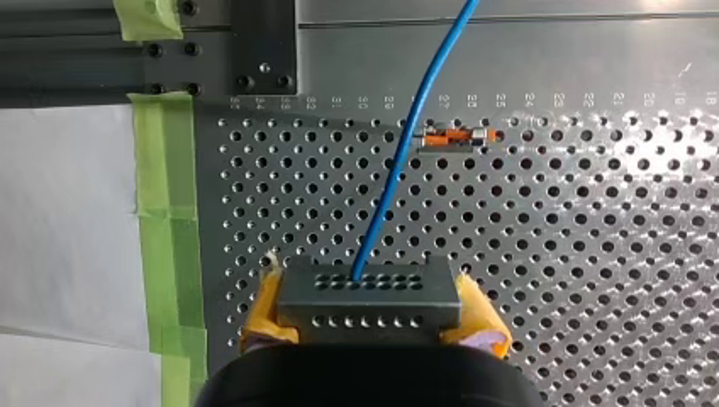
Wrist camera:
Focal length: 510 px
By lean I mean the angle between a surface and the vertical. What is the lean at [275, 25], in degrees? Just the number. 89
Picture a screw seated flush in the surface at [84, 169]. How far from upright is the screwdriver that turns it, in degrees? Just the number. 1
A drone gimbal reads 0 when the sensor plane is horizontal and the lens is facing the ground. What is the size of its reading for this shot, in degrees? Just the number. 11
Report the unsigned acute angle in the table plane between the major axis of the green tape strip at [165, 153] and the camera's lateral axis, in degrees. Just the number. 90
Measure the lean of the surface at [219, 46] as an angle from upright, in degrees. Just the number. 90
